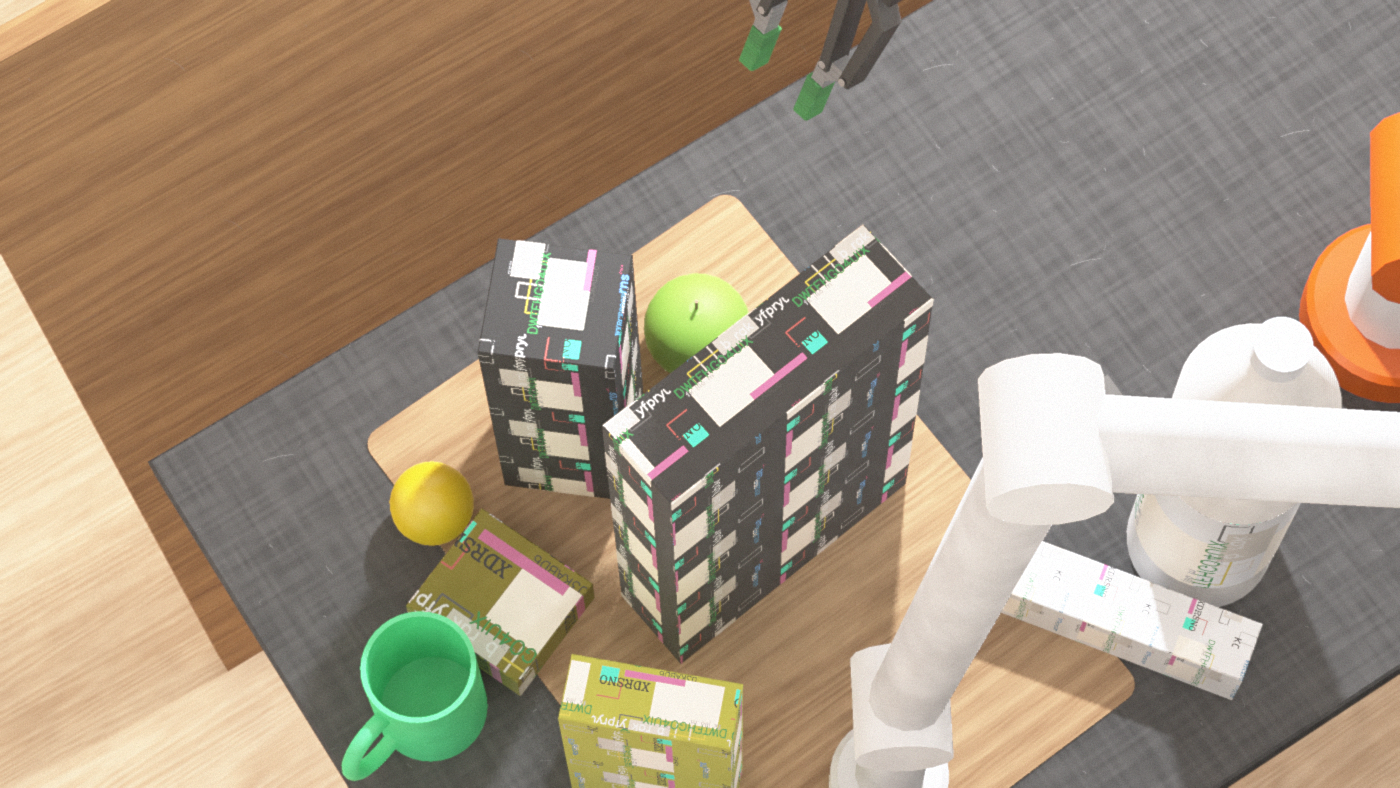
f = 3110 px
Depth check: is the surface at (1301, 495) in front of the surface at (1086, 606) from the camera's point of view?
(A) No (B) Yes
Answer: (B) Yes
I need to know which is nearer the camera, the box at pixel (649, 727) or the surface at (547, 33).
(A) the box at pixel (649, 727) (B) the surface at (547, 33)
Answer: (A) the box at pixel (649, 727)
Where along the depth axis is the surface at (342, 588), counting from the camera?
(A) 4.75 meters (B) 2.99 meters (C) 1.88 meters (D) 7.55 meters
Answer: (C) 1.88 meters
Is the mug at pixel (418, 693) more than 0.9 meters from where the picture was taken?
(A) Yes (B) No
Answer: (A) Yes
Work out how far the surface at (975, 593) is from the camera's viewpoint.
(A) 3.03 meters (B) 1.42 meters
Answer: (B) 1.42 meters
